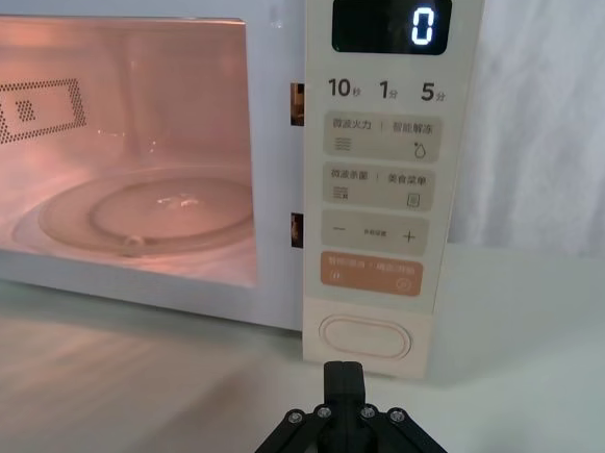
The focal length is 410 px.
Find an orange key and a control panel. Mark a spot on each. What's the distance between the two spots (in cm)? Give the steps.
Orange key: pixel (372, 270), depth ≈ 23.5 cm
Control panel: pixel (386, 187), depth ≈ 21.4 cm
Gap across the image ≈ 4.5 cm
Depth gap = 23.5 − 21.4 = 2.1 cm
Distance = √(gap across the image² + depth gap²) = √(4.5² + 2.1²) = 5.0 cm
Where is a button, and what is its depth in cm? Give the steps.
Location: (367, 338)
Edges: (318, 331), (410, 342)
Apparent span = √((410 − 318)² + (342 − 331)²) = 93 px
True span ≈ 5.8 cm
Distance from the camera = focal length × true span / apparent span = 410 × 5.8 / 93 = 25.6 cm
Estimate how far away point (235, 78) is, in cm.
50.5
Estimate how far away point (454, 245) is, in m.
0.470
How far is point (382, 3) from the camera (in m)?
0.180
